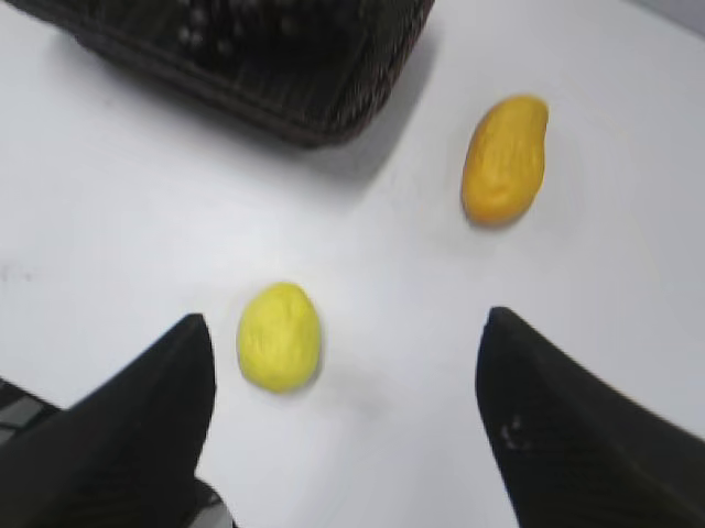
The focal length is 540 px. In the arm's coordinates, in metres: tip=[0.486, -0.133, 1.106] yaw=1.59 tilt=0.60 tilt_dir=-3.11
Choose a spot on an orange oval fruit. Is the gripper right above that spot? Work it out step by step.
Orange oval fruit: pixel (506, 160)
Spot straight below the gripper: (347, 343)
Error right in the image ≈ 0.126 m
Error up in the image ≈ 0.141 m
Image right, in the arm's axes = (cos(yaw), sin(yaw)) = (cos(1.59), sin(1.59)) = (-0.019, 1.000)
Image up, in the arm's axes = (-sin(yaw), cos(yaw)) = (-1.000, -0.019)
Move = error right * image right + error up * image up = 0.126 * (-0.019, 1.000) + 0.141 * (-1.000, -0.019) = (-0.143, 0.123) m
New position = tip + move = (0.486, -0.133) + (-0.143, 0.123) = (0.343, -0.010) m
Length of the move = sqrt((-0.143)^2 + 0.123^2) = 0.189 m
Lined up (within 0.02 m)? 0.189 >= 0.02, so no
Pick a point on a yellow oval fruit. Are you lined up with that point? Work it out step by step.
Yellow oval fruit: pixel (278, 336)
Spot straight below the gripper: (347, 343)
Error right in the image ≈ -0.049 m
Error up in the image ≈ 0.007 m
Image right, in the arm's axes = (cos(yaw), sin(yaw)) = (cos(1.59), sin(1.59)) = (-0.019, 1.000)
Image up, in the arm's axes = (-sin(yaw), cos(yaw)) = (-1.000, -0.019)
Move = error right * image right + error up * image up = -0.049 * (-0.019, 1.000) + 0.007 * (-1.000, -0.019) = (-0.006, -0.049) m
New position = tip + move = (0.486, -0.133) + (-0.006, -0.049) = (0.480, -0.182) m
Length of the move = sqrt((-0.006)^2 + (-0.049)^2) = 0.049 m
Lined up (within 0.02 m)? 0.049 >= 0.02, so no
